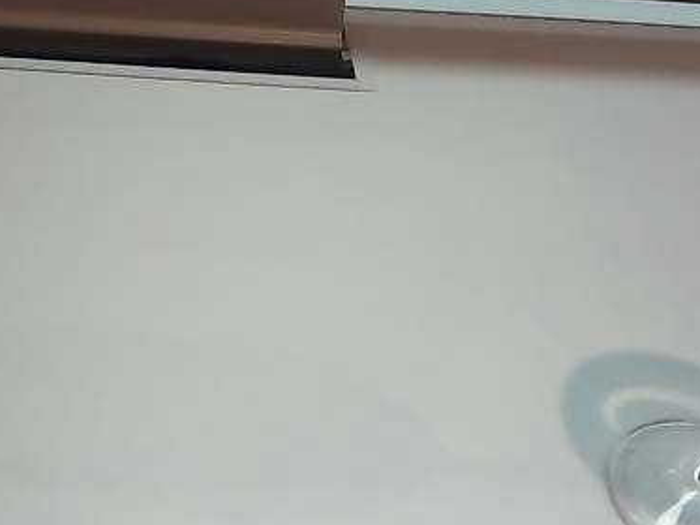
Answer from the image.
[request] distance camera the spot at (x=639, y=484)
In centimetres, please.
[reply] Around 27.8 centimetres
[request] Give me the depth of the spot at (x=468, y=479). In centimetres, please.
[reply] Around 27.6 centimetres
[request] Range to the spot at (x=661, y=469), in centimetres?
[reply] Around 28.4 centimetres
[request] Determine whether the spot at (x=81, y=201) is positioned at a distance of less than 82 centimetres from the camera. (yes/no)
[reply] Yes
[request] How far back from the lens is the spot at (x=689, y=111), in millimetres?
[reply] Around 559 millimetres
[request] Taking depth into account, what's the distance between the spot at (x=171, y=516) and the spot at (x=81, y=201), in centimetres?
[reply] Around 19.2 centimetres
